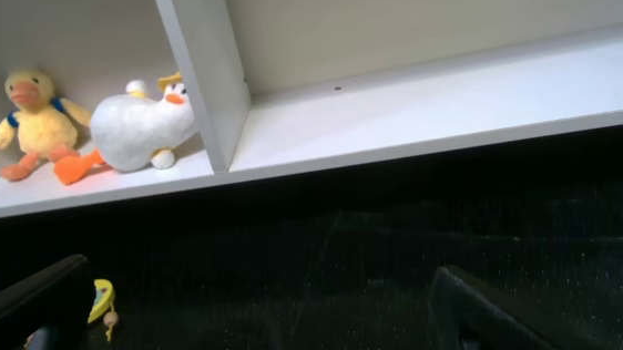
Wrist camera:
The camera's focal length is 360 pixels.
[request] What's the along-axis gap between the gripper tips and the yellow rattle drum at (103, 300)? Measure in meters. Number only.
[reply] 0.15
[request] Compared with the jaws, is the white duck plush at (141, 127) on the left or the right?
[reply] left
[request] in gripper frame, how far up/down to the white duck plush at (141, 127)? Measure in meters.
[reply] 0.07 down
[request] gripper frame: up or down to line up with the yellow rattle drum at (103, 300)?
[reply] down
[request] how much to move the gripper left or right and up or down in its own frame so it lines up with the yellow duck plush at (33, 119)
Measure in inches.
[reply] 11 to the left, then 4 down
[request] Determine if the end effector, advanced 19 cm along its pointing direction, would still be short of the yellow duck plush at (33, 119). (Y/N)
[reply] Y
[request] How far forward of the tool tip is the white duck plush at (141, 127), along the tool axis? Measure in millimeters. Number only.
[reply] 236
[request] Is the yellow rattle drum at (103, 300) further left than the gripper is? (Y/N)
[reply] Y
